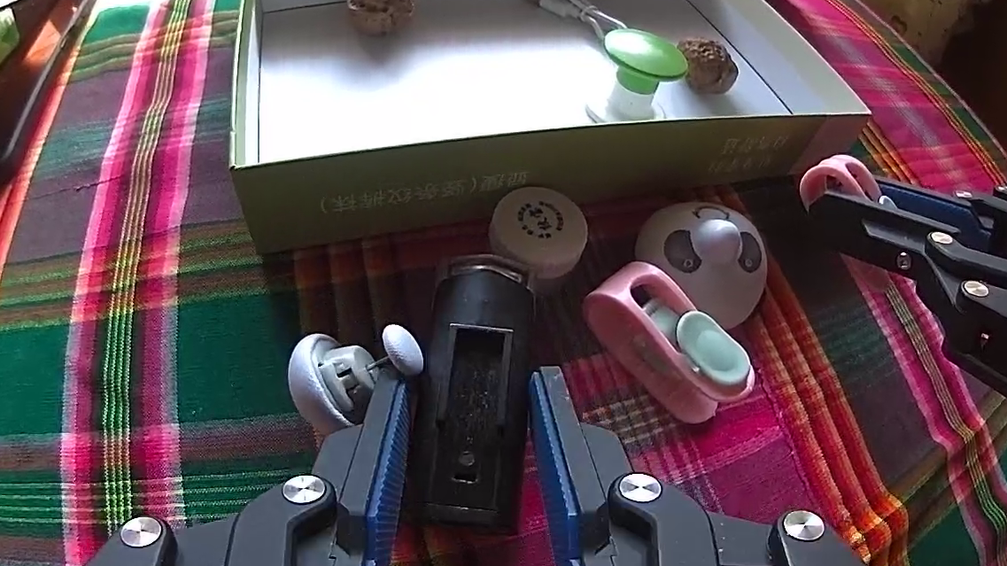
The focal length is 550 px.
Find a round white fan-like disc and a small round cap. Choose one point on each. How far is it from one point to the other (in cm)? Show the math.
Round white fan-like disc: at (705, 255), depth ~ 14.7 cm
Small round cap: at (538, 223), depth ~ 14.8 cm
Gap in the image plane ~ 5.0 cm
Depth gap = 14.8 - 14.7 = 0.1 cm
Total distance = sqrt(gap in the image plane**2 + depth gap**2) = sqrt(5.0**2 + 0.1**2) = 5.0 cm
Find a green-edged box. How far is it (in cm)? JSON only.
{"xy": [540, 174], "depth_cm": 15.6}
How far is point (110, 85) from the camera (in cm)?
19.9
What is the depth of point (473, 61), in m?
0.218
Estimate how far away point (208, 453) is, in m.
0.119
